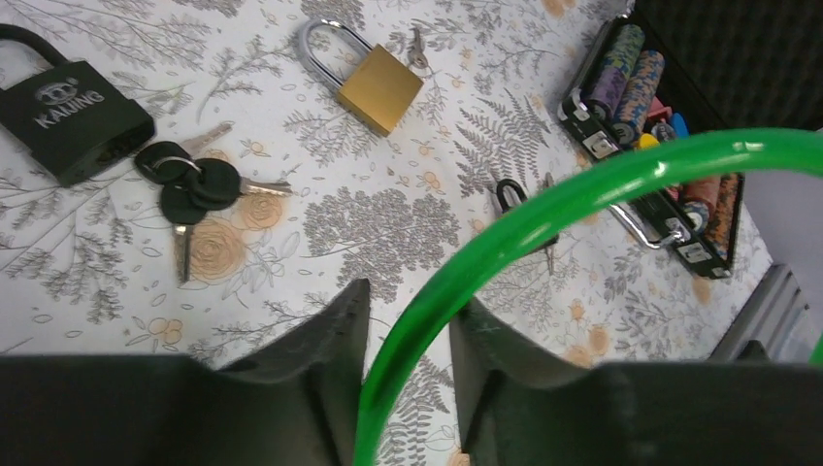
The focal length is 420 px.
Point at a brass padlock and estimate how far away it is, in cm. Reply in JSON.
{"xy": [378, 91], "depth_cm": 32.7}
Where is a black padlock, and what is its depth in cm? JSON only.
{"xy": [81, 126], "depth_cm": 21.2}
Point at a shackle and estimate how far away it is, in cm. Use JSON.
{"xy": [312, 63], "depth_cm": 31.1}
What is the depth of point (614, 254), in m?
0.452
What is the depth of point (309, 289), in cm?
27.7
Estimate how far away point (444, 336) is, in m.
0.320
